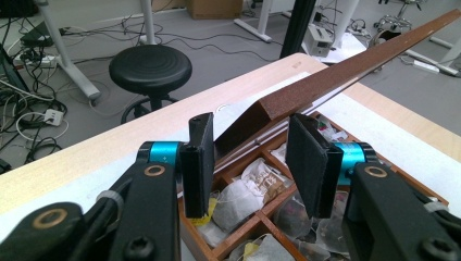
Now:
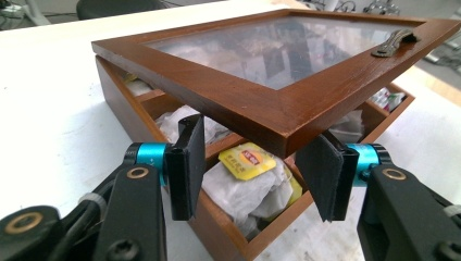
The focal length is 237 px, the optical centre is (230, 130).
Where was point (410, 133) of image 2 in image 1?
hidden
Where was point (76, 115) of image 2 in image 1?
hidden
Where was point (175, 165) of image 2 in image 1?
on the gripper
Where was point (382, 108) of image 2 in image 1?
hidden
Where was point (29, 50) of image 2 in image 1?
[101, 171]
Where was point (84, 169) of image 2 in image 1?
out of view
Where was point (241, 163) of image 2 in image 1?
out of view
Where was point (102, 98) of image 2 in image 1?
hidden
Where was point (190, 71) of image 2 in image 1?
out of view
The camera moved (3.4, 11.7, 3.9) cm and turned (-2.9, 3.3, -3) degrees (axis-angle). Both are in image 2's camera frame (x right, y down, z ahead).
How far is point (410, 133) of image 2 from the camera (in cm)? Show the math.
In image 1: hidden, so can't triangulate
Depth ~ 29.6 cm
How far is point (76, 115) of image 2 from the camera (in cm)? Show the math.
In image 1: hidden, so can't triangulate
Depth ~ 21.2 cm
